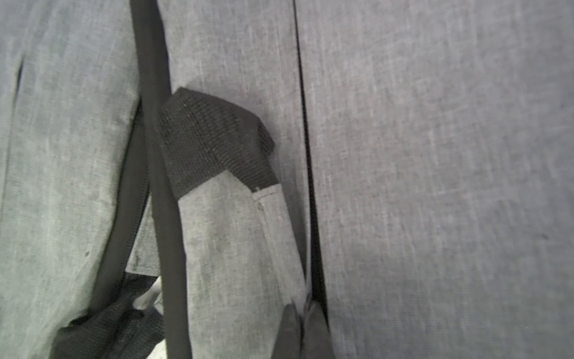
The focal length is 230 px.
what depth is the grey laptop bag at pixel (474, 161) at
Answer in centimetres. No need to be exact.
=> Close to 8 cm.
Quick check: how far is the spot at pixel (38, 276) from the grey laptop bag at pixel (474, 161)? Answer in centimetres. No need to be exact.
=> Straight line: 21 cm.
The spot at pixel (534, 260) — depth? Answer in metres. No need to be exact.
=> 0.07 m.
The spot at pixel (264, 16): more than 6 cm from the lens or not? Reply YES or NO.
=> YES
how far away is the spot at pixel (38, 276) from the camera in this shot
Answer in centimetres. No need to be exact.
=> Around 13 cm.
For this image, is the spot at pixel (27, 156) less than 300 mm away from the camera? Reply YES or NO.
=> YES
